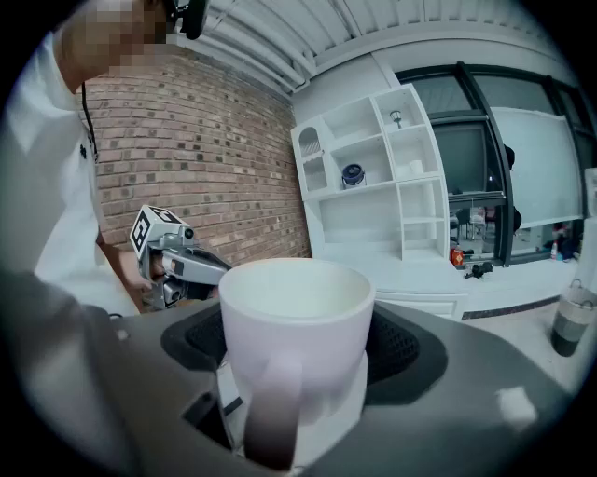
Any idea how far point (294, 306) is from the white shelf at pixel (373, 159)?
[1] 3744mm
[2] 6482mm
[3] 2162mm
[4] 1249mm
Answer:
4
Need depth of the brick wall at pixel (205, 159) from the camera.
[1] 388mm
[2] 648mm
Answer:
2
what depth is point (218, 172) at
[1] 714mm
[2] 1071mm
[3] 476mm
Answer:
1
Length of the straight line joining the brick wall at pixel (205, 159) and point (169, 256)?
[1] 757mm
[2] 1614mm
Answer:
1
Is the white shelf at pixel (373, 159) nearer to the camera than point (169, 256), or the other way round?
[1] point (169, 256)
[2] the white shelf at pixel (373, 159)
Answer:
1
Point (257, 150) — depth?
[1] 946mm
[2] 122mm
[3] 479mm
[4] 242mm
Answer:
1
